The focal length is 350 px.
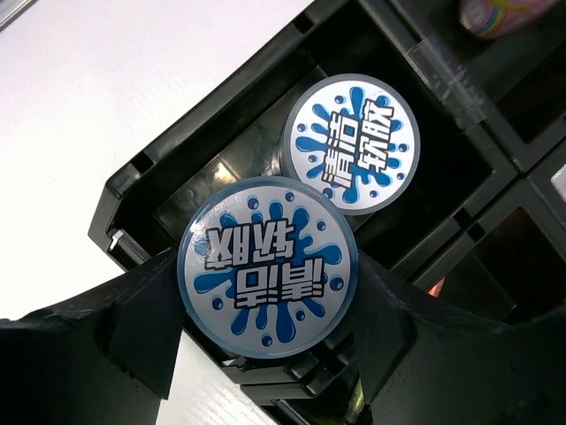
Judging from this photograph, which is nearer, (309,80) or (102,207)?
(102,207)

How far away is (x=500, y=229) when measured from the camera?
0.192 m

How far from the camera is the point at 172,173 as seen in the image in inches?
6.78

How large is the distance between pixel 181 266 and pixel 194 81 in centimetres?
14.4

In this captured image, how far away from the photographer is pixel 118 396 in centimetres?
8.0

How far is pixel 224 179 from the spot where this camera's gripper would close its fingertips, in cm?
8.7

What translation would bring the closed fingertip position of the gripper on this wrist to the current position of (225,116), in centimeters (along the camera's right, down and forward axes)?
(-2.0, -6.1, 0.6)

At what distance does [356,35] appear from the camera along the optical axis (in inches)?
6.53

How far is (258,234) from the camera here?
0.119 meters

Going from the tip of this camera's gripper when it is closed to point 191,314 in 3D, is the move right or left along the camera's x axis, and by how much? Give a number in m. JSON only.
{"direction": "left", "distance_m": 0.025}

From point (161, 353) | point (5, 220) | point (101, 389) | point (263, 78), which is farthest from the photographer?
point (5, 220)

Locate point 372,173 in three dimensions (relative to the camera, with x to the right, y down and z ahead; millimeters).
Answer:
(40, -19, 156)

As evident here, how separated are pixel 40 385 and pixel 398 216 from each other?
0.209 metres

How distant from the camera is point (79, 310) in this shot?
0.078 metres

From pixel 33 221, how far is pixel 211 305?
6.32 inches

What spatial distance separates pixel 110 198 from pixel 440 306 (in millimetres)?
129

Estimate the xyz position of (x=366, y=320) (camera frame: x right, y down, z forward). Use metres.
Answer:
(0.026, 0.032, 0.107)

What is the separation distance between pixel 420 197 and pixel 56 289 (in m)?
0.239

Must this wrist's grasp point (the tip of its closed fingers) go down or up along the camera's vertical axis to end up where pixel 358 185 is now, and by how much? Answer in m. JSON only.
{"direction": "up", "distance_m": 0.030}

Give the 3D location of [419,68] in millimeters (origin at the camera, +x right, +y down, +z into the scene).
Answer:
(60, -65, 152)

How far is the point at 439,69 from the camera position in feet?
0.500

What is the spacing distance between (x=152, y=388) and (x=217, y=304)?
31mm

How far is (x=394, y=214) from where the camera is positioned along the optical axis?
0.753 feet

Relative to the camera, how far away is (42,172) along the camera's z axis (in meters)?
0.209

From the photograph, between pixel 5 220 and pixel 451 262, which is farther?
pixel 5 220

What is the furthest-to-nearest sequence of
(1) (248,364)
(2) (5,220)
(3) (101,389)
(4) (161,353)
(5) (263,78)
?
(2) (5,220), (1) (248,364), (5) (263,78), (4) (161,353), (3) (101,389)
